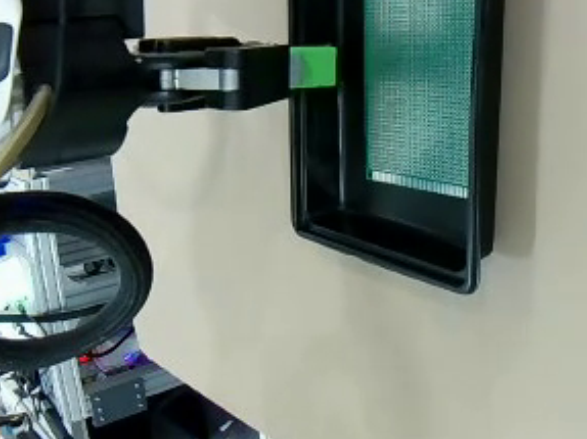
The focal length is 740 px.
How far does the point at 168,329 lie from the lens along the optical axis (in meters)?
0.69

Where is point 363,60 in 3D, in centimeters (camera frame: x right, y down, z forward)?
(3.7, -8.8, 39.8)

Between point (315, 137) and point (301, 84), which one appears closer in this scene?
point (301, 84)

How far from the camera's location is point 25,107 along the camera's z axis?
11.46 inches

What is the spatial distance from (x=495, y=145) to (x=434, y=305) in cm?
10.3

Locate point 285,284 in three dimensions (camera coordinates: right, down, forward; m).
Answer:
(-0.006, 0.045, 0.506)

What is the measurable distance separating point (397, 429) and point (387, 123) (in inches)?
7.39

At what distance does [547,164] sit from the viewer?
31.1cm

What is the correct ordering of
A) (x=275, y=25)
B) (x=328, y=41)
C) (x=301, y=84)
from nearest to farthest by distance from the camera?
(x=301, y=84) < (x=328, y=41) < (x=275, y=25)

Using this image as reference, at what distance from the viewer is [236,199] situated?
53.5 cm

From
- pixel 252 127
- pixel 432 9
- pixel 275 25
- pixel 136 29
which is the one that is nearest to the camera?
pixel 136 29

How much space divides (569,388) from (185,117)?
371mm

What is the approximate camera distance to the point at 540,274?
12.83 inches

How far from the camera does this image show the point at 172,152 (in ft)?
1.99

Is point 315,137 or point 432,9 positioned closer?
point 432,9

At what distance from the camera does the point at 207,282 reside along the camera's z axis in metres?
0.60

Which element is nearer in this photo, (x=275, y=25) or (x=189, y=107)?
(x=189, y=107)

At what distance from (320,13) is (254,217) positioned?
0.17m

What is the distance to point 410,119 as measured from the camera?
1.234 feet

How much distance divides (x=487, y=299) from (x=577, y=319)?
54mm

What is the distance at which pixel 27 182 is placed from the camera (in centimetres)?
157.3

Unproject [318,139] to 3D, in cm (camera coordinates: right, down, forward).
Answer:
(1.3, -4.5, 41.3)

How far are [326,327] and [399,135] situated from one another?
15.1cm
